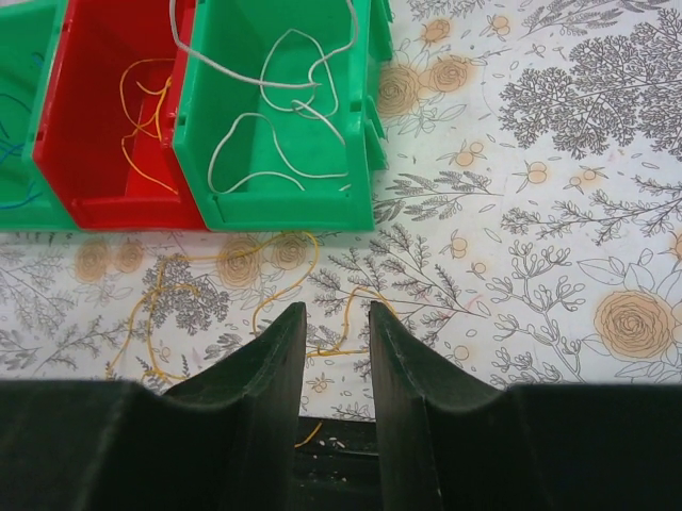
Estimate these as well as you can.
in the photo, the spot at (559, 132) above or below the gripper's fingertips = above
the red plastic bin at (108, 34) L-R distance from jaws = left 18.6 centimetres
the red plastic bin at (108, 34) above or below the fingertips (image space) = above
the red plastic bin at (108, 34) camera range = 33.1 centimetres
